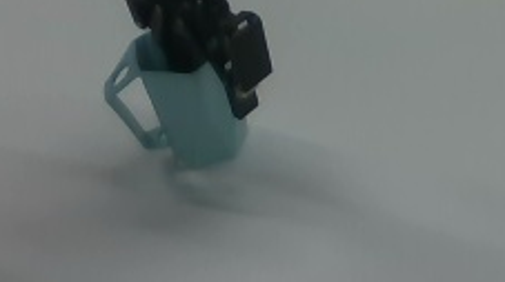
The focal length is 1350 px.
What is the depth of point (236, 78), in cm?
95.8
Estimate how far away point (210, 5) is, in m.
0.944
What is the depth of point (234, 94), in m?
0.990
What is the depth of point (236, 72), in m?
0.951
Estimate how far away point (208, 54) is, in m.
0.964
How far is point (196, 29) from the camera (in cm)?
96.1
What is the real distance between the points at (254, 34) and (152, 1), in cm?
7.4
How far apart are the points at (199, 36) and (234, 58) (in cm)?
3.7
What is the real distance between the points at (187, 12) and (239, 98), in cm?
8.0
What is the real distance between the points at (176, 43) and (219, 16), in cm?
10.6
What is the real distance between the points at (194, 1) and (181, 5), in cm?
2.0
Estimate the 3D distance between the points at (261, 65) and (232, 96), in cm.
4.2
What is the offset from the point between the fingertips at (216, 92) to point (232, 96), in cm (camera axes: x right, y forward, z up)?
1.5, -4.6, 0.1
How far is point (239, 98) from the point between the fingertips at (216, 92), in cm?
4.8
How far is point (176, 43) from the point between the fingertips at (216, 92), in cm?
4.9
